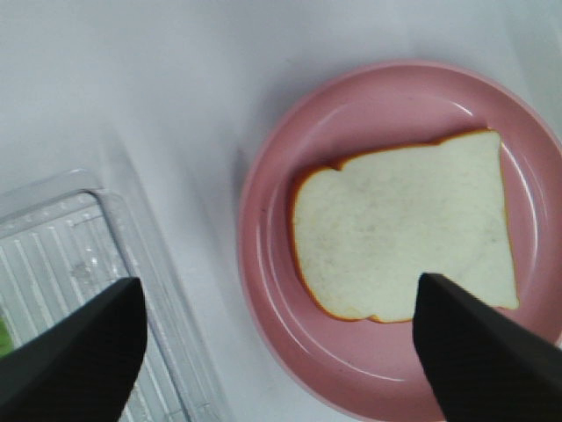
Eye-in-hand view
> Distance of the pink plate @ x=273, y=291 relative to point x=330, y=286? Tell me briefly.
Roughly 3.6cm in a straight line.
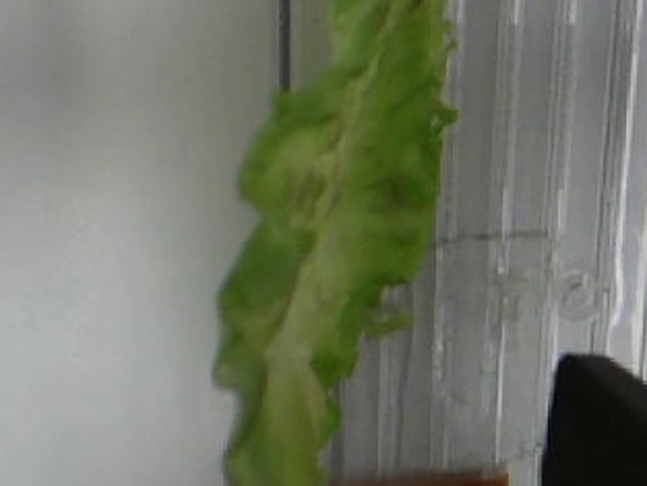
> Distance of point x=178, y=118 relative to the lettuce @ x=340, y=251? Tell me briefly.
Roughly 4.1cm in a straight line.
